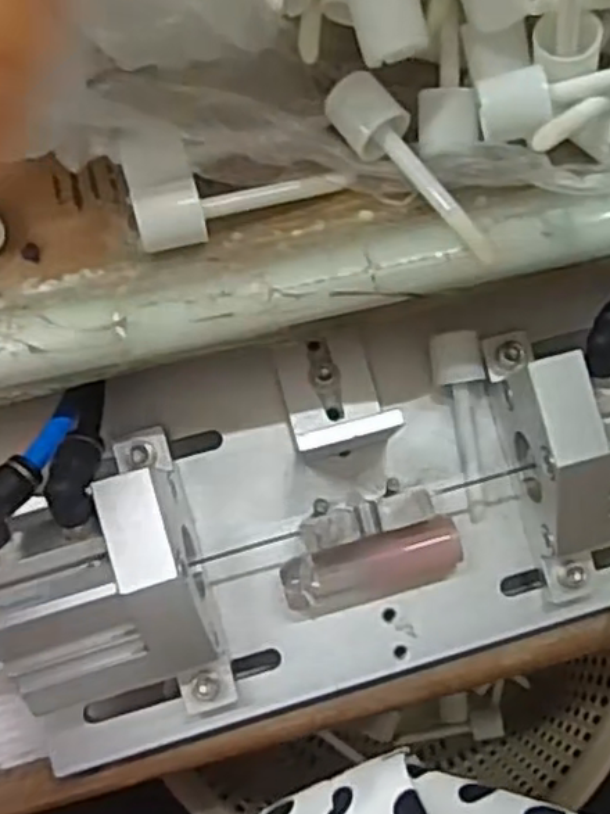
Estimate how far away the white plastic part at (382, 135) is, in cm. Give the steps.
Endpoints: (335, 83), (494, 258)
Real size ≈ 7.6 cm
Size in the image = sqrt((494 - 335)^2 + (258 - 83)^2) = 236 px
Focal length ≈ 870 px
Distance = focal length * real size / size in the image = 870 * 7.6 / 236 = 28.0 cm
